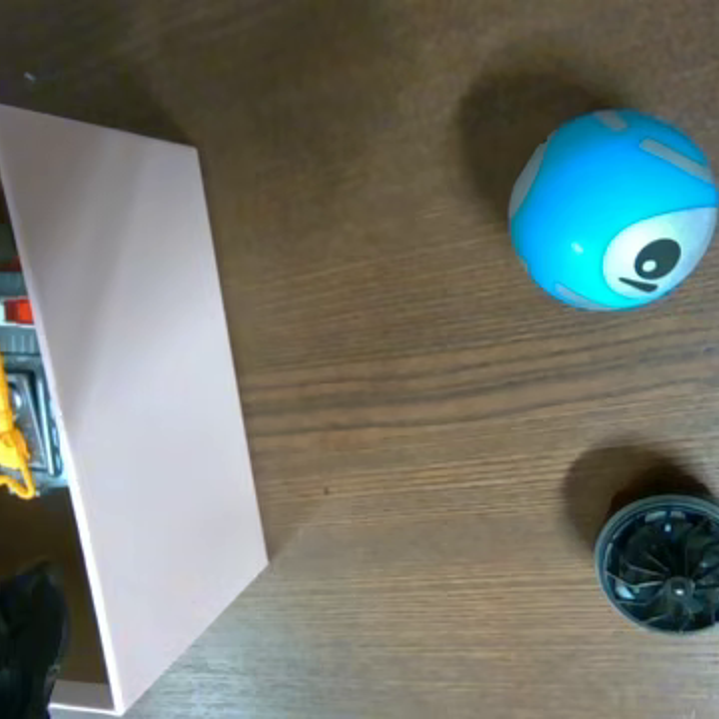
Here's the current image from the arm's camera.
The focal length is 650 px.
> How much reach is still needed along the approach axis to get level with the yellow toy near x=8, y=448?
Around 11.9 centimeters
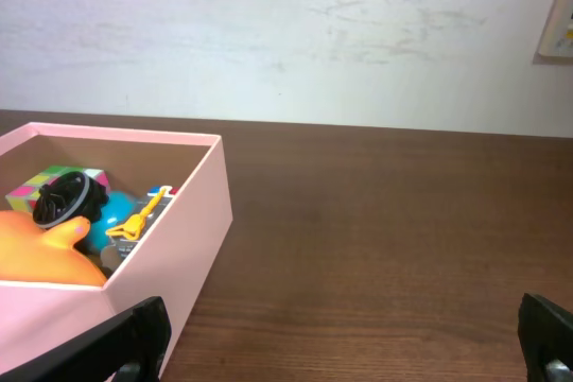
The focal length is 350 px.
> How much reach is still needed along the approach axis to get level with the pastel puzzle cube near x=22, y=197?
Around 19.8 centimeters
